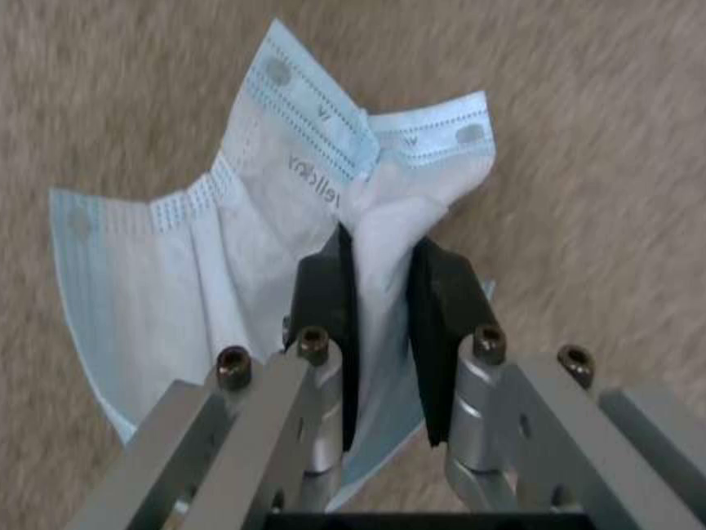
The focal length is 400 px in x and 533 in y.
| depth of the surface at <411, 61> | 5.1 inches. |
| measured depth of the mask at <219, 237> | 4.9 inches. |
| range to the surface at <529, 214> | 4.9 inches. |
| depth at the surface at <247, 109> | 5.1 inches. |
